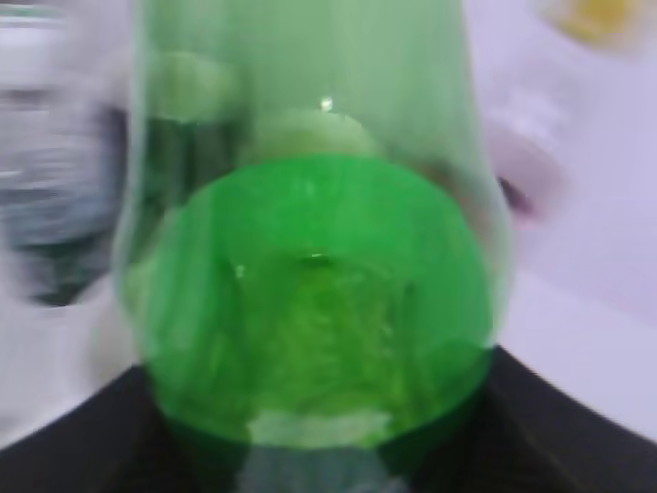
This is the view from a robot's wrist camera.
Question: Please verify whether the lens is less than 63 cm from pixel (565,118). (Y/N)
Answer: Y

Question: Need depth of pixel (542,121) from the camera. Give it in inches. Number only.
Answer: 12.5

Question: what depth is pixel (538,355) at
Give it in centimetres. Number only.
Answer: 34.7

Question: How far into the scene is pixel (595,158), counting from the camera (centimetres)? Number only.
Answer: 32.0

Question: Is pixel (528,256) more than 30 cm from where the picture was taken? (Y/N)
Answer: Y

